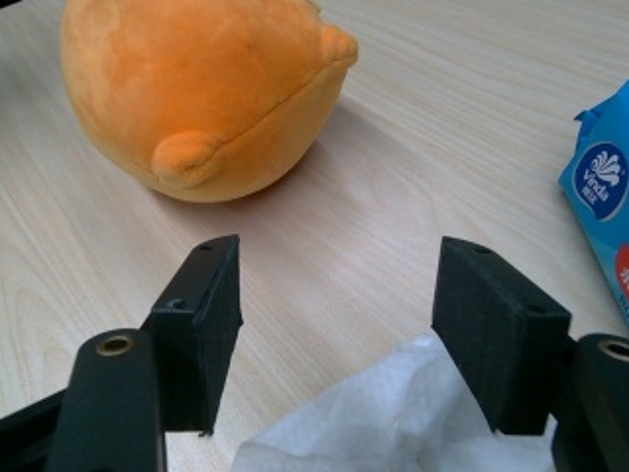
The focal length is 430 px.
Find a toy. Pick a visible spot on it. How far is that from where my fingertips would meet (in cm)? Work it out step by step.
Where the fingertips would meet: at (330, 260), depth ≈ 11.2 cm
Toy: at (205, 77), depth ≈ 16.7 cm
Ahead = object depth - fingertip depth = 16.7 - 11.2 = 5.5 cm
Right of the fingertips ≈ -4.4 cm
Down from the fingertips ≈ -6.8 cm
Distance = √(ahead² + right² + down²) = √(5.5² + (-4.4)² + (-6.8)²) = 9.8 cm
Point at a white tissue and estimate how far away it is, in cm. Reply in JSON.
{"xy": [396, 419], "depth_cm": 12.0}
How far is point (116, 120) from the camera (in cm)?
17.5
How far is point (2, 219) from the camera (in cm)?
24.9
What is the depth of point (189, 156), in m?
0.17
